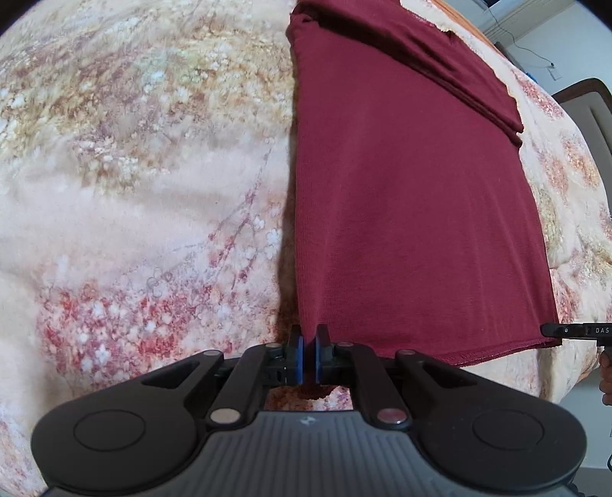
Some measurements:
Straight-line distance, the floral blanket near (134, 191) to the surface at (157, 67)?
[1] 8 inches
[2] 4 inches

2

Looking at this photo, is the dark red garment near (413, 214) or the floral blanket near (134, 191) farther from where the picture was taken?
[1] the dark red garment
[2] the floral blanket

1

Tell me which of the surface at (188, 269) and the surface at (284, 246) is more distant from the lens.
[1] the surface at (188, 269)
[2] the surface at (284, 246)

2

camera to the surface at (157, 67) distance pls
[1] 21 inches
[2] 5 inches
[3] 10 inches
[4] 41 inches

2

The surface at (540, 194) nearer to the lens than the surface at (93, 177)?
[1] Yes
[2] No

2

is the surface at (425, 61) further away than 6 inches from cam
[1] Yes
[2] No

1

